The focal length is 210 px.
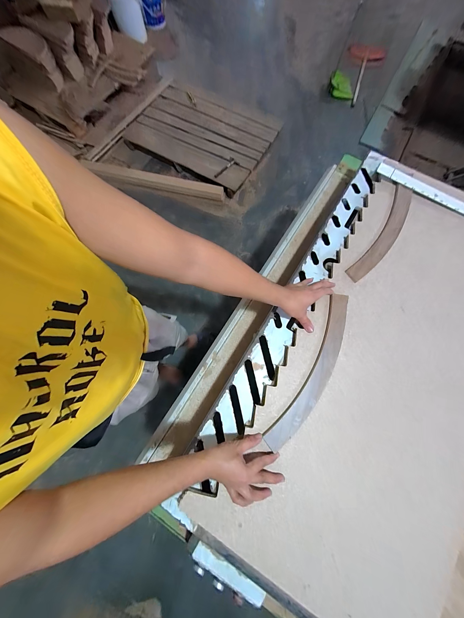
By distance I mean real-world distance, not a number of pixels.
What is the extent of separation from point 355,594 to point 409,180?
3.636ft

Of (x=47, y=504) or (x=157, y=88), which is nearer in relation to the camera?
(x=47, y=504)

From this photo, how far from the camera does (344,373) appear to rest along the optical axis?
570 millimetres

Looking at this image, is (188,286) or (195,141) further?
(195,141)

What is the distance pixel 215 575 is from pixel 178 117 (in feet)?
8.753

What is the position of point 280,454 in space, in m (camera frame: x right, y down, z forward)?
(0.117, 0.351, 0.517)

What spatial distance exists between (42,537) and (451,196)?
124.3cm

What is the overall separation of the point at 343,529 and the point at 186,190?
1.952m

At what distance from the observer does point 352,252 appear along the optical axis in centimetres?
66.0

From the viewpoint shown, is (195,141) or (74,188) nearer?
(74,188)

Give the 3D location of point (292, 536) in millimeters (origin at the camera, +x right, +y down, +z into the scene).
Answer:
(135, 510, 480)

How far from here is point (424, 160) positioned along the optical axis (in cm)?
189.3

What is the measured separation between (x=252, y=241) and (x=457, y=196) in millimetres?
1266

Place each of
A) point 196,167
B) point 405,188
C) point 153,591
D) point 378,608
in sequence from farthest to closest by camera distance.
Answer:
1. point 196,167
2. point 153,591
3. point 405,188
4. point 378,608

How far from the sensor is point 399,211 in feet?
2.226

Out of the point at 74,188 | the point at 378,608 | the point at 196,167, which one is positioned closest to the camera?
the point at 74,188

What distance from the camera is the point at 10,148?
168mm

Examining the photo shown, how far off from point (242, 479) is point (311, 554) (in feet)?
0.767

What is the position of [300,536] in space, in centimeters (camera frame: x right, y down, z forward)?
(15.4, 51.0, 48.1)

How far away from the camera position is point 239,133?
180.6 centimetres

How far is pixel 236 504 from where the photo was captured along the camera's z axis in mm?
485

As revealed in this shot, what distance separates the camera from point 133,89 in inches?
75.90

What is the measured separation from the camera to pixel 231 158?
1733 millimetres
